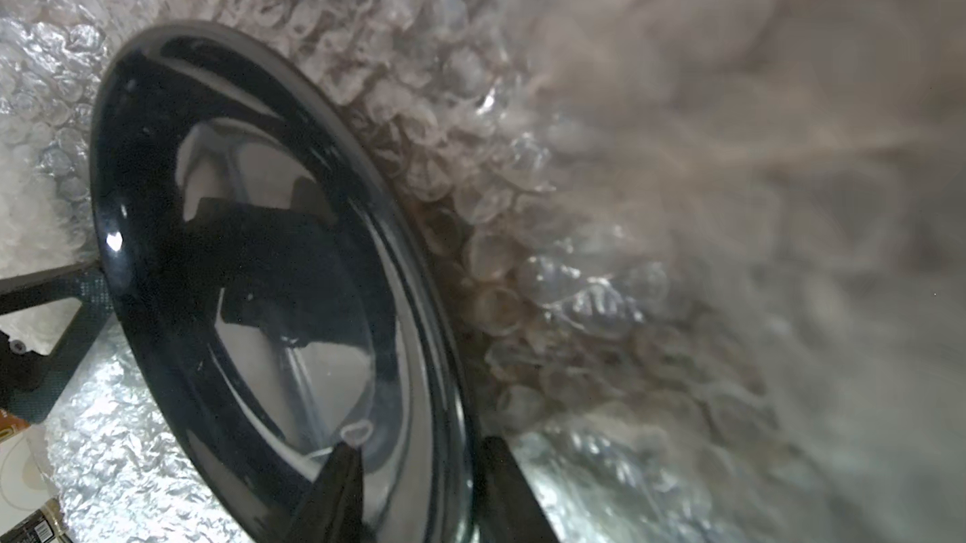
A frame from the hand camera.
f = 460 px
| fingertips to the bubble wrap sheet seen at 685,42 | 0.086 meters |
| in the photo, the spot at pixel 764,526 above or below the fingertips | below |
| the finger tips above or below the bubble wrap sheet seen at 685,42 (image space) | below |
